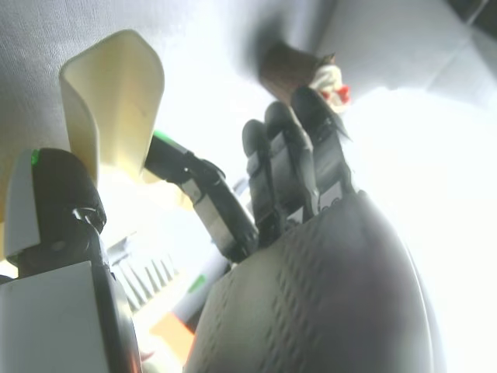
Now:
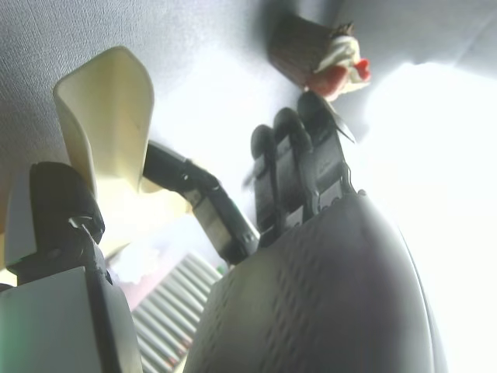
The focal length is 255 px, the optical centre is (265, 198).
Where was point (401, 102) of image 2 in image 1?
[377, 122]
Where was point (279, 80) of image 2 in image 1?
[270, 99]
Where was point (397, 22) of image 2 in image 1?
[375, 52]
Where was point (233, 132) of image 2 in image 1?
[224, 145]
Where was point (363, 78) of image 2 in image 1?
[343, 102]
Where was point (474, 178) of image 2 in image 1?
[442, 191]
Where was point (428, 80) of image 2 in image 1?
[401, 104]
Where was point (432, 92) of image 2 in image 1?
[404, 115]
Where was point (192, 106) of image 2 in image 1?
[189, 122]
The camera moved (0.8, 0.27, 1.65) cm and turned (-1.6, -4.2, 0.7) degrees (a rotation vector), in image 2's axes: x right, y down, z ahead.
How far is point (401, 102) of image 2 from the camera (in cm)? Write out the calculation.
Same point in image 1: (377, 122)
Lens distortion: small
Without the rotation = (377, 122) rotated by (1.6, 4.2, -0.7) degrees = (400, 110)
Disparity in y = 110 − 102 = 8 px, too small to triangulate
Estimated depth ≈ 28.0 cm
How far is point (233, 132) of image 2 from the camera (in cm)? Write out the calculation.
Same point in image 1: (224, 145)
Lens distortion: small
Without the rotation = (224, 145) rotated by (1.6, 4.2, -0.7) degrees = (242, 138)
Disparity in x = 242 − 233 = 9 px, too small to triangulate
Estimated depth ≈ 26.3 cm
